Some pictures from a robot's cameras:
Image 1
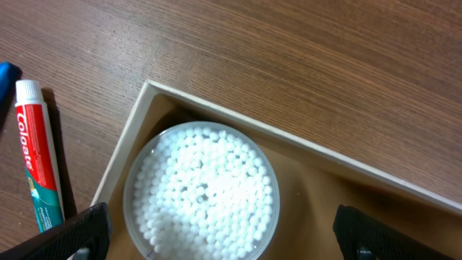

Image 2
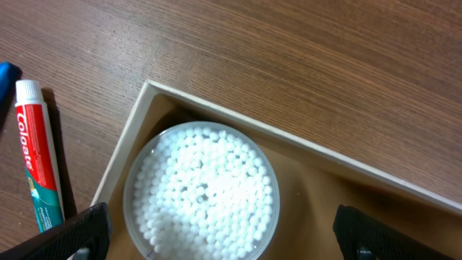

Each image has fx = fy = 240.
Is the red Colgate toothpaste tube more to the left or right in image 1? Left.
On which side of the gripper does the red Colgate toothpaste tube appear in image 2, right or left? Left.
